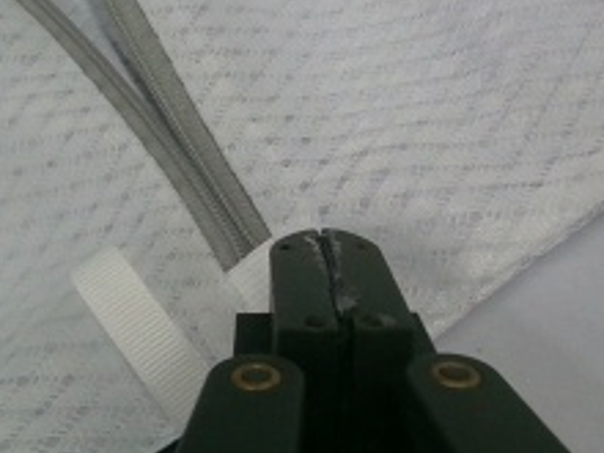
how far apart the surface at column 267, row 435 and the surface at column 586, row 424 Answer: Roughly 0.067 m.
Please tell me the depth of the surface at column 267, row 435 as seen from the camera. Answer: 0.059 m or so.
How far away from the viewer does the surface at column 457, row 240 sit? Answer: Close to 0.117 m.
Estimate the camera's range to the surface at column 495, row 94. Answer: The camera is 0.127 m from the surface at column 495, row 94.
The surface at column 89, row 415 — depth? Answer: Approximately 0.099 m.
